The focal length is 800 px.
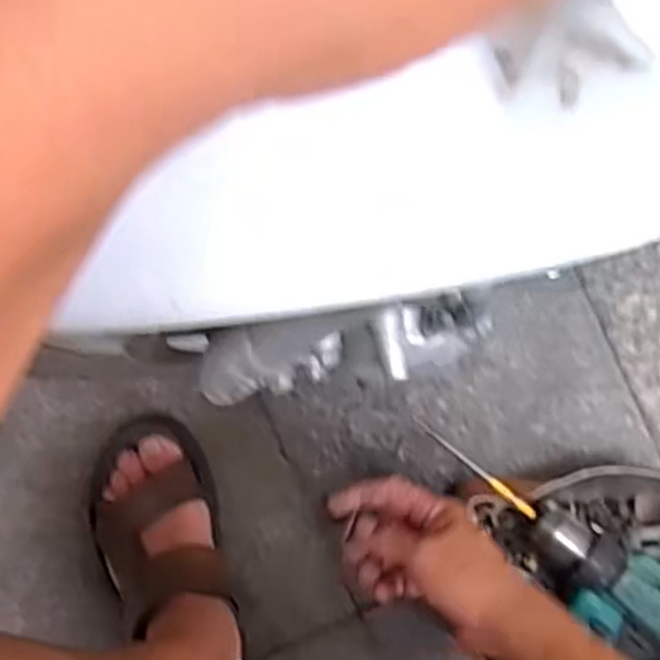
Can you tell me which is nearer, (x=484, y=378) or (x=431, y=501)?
(x=431, y=501)

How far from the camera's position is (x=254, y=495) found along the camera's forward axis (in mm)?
688

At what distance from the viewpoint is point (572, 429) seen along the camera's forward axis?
2.237ft

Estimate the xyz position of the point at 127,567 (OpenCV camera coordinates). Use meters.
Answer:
(-0.164, 0.192, 0.640)

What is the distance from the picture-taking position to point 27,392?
69.4 cm

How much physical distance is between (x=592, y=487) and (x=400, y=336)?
32.4 cm

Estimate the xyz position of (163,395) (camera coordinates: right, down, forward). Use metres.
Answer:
(-0.144, 0.058, 0.703)

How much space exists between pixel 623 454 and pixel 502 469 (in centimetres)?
10.5

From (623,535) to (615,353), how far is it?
15.8 cm

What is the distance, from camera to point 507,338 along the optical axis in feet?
2.271

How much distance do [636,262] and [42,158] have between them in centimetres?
66.6

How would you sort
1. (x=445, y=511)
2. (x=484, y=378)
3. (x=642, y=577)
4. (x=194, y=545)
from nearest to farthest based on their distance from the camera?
(x=445, y=511)
(x=642, y=577)
(x=194, y=545)
(x=484, y=378)

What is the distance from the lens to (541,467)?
2.237 feet

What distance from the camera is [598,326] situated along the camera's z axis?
693 millimetres

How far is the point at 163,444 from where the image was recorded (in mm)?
658

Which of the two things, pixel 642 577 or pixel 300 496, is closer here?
pixel 642 577

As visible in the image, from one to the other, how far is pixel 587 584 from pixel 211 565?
29.1 centimetres

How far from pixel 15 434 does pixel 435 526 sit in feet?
1.280

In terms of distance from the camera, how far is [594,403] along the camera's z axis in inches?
26.95

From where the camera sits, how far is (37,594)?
27.12 inches

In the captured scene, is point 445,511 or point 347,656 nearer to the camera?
point 445,511

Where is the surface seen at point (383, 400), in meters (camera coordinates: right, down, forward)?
(0.047, 0.062, 0.695)

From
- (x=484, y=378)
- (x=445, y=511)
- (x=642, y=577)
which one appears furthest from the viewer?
(x=484, y=378)
